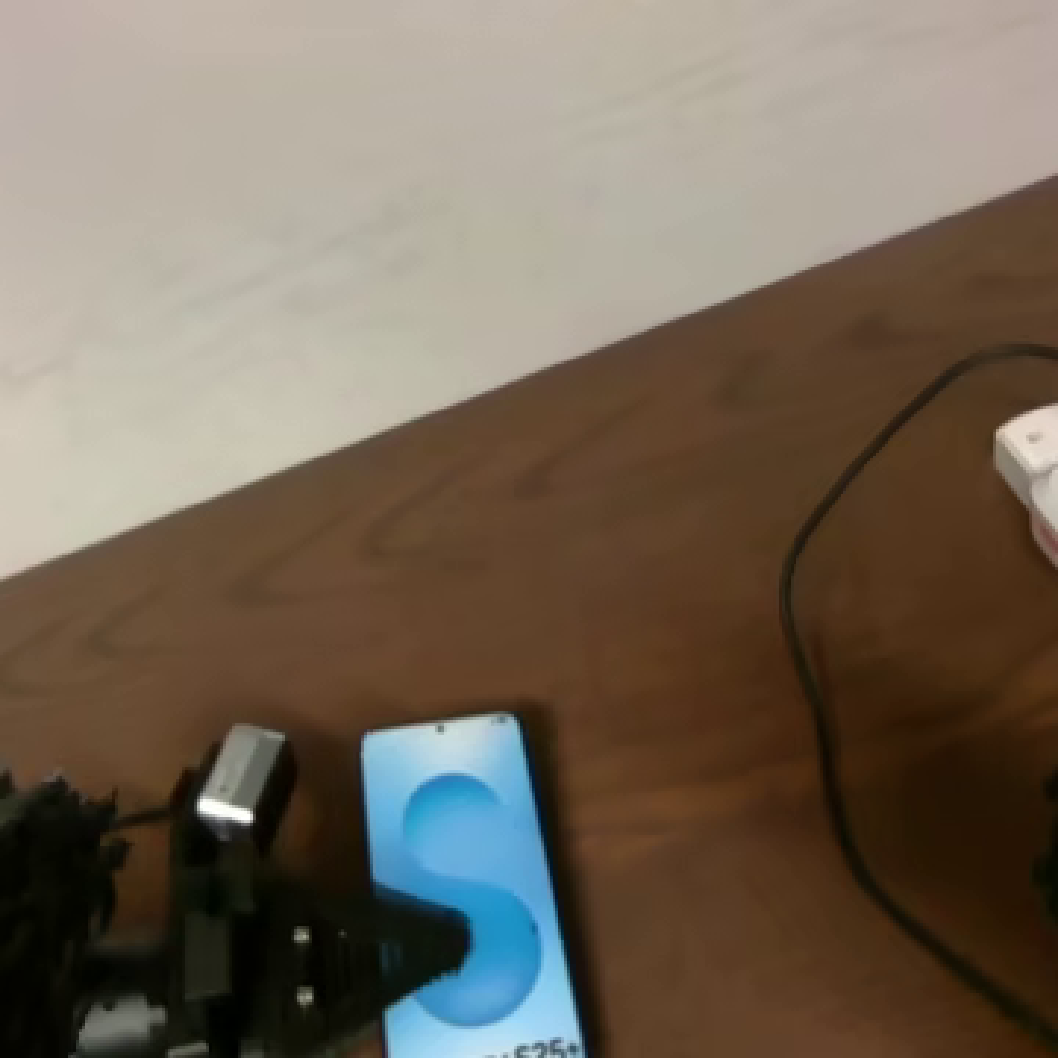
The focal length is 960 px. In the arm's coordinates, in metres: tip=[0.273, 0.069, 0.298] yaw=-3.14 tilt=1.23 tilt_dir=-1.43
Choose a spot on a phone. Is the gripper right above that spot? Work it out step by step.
Phone: at (451, 803)
Going straight down, the gripper lands: below the image
Error right in the image ≈ -0.146 m
Error up in the image ≈ 0.164 m
Image right, in the arm's axes = (cos(yaw), sin(yaw)) = (cos(-3.14), sin(-3.14)) = (-1.000, -0.002)
Image up, in the arm's axes = (-sin(yaw), cos(yaw)) = (0.002, -1.000)
Move = error right × image right + error up × image up = -0.146 × (-1.000, -0.002) + 0.164 × (0.002, -1.000) = (0.146, -0.164) m
New position = tip + move = (0.273, 0.069) + (0.146, -0.164) = (0.419, -0.095) m
Distance to move = √(0.146² + (-0.164)²) = 0.220 m
Lined up (within 0.02 m)? 0.220 ≥ 0.02, so no
